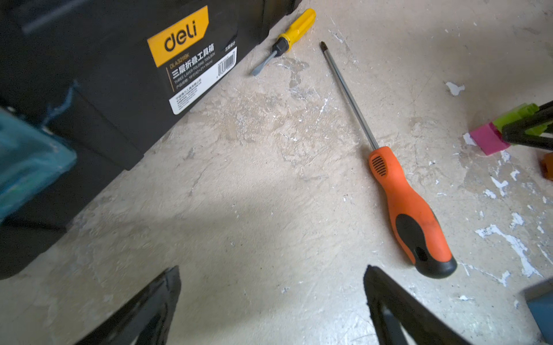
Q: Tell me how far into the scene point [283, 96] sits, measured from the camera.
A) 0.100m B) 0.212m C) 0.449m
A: B
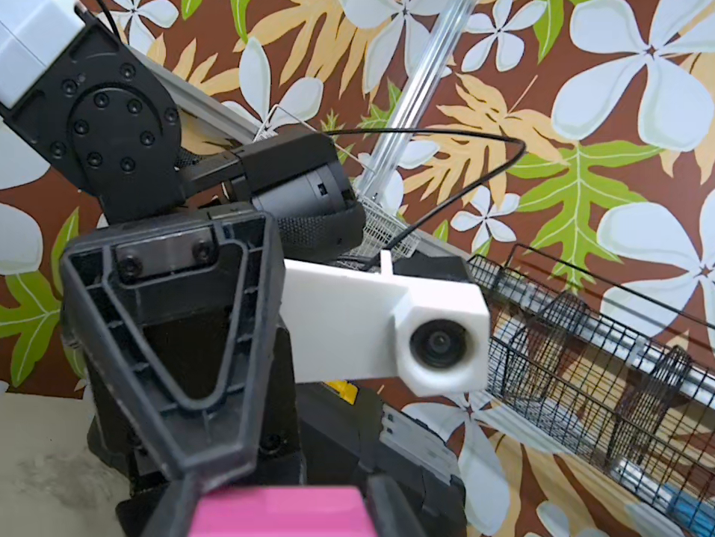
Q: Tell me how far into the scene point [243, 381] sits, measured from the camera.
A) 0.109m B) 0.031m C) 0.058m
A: A
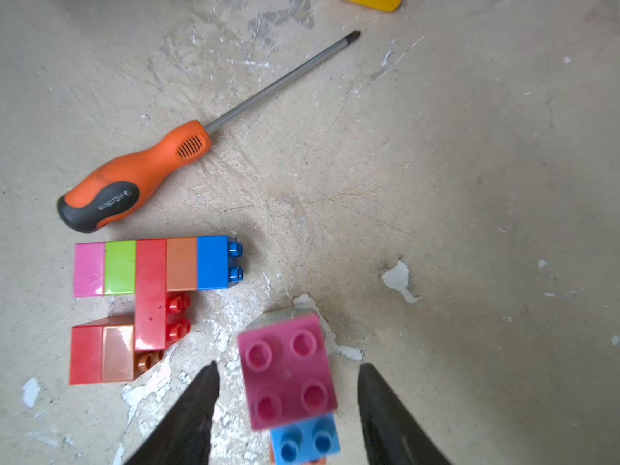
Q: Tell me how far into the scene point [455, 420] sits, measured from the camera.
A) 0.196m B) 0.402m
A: A
